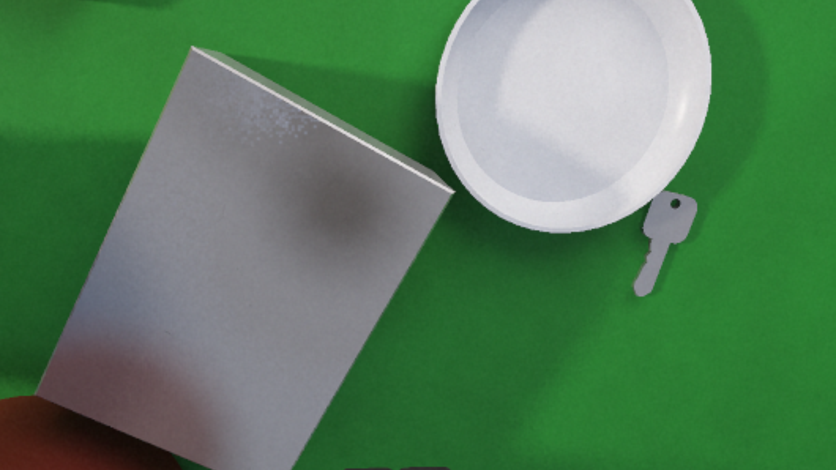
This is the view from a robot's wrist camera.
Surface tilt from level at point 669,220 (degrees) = 0
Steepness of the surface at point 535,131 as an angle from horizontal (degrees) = 0
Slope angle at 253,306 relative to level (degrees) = 0
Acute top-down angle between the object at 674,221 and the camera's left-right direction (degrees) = 75
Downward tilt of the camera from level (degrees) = 75
